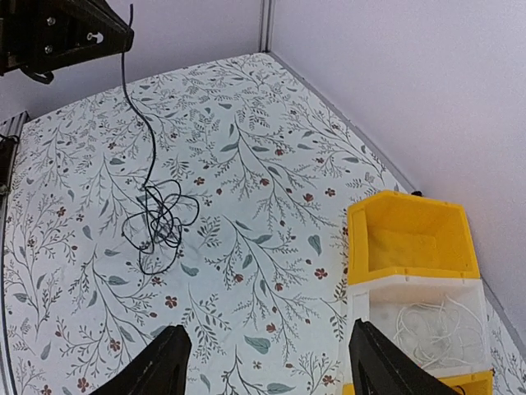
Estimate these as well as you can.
Query: Which way along the image's horizontal axis does the floral cloth located at (273, 168) need to go to meet the yellow bin located at (408, 234)? Reply with left or right.
Result: right
Query: Which way, up or down in the image, would the floral cloth located at (273, 168) have to slide to end up at the yellow bin located at (408, 234)?
Result: down
